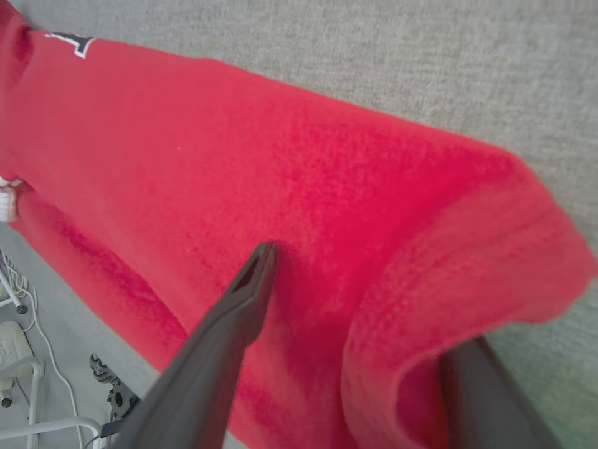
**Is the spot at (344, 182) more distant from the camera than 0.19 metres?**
No.

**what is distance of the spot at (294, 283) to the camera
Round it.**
0.11 metres.

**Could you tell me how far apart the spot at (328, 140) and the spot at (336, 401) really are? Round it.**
0.09 metres.

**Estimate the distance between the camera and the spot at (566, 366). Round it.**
0.07 metres.

